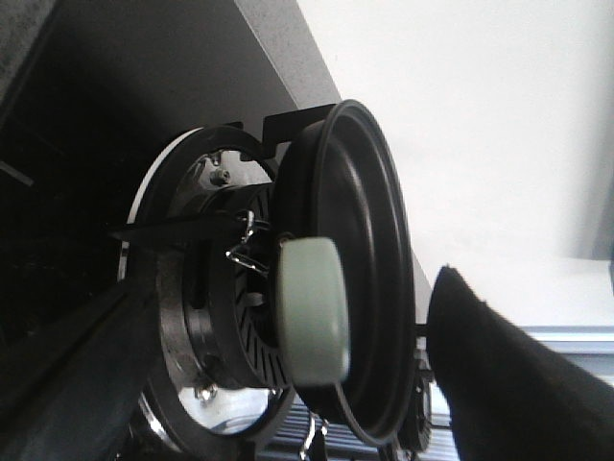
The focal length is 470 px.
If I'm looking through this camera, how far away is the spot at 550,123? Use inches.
20.4 in
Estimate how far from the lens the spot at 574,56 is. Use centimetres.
43.6 cm
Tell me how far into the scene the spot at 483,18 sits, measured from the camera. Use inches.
16.3 in
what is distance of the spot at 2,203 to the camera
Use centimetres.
15.8 cm
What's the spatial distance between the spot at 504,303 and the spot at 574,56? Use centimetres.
71.9 cm
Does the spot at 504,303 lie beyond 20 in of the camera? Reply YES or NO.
YES
